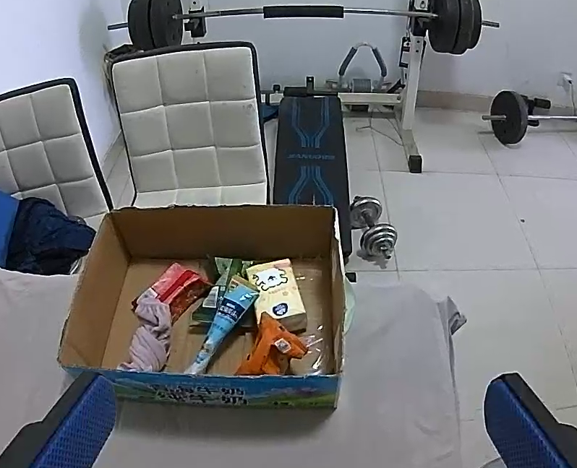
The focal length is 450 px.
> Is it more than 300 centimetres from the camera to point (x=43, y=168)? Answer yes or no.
no
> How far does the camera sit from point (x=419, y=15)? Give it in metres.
1.679
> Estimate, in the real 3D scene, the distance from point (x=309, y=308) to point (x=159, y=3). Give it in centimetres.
158.4
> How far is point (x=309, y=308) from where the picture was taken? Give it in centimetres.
62.6
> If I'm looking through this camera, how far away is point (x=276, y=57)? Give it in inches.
84.4
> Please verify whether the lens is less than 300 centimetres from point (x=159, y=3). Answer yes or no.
yes
